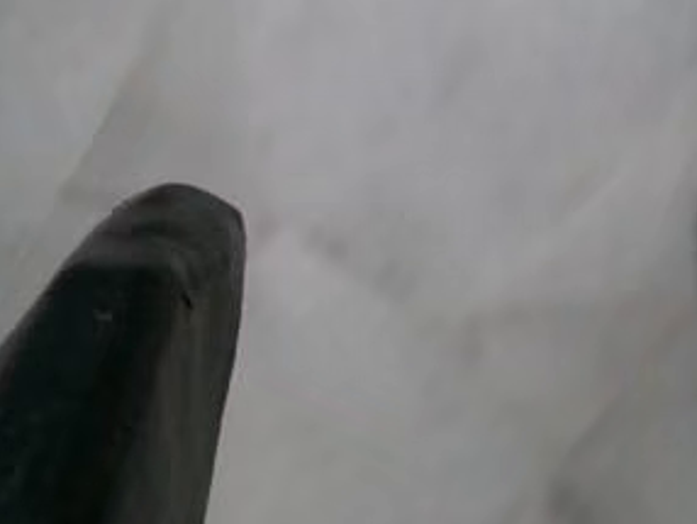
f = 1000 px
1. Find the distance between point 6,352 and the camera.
0.071 m
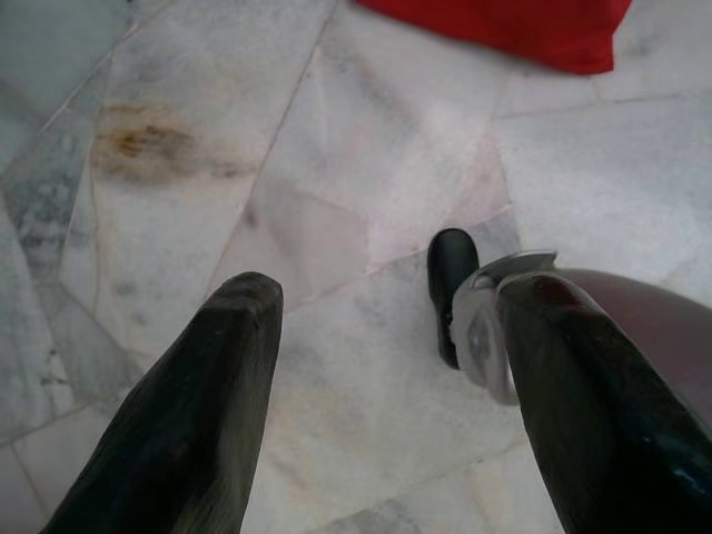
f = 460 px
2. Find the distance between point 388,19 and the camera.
0.610 m
